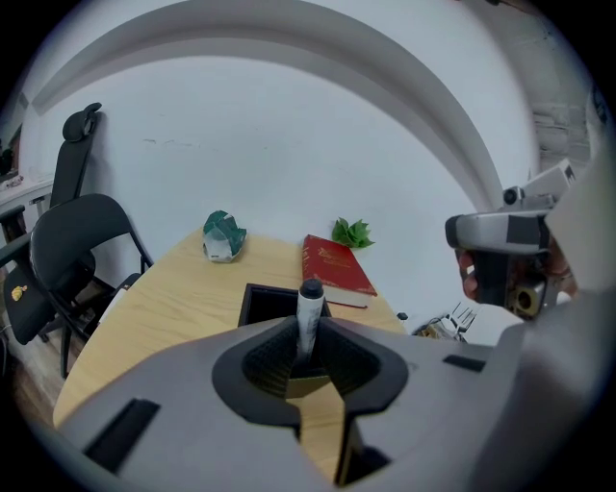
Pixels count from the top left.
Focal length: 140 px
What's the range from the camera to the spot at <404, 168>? 48.6 centimeters
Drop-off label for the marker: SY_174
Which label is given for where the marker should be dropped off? SY_174
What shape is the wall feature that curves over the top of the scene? A wide arch
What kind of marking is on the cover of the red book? The red cover has gold-coloured lettering on it.
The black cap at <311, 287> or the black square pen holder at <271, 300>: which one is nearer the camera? the black cap
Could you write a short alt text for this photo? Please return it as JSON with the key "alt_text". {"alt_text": "Fisheye view of a gripper above a light wooden table with a book, a green plant and a black container, with dark chairs to the left."}
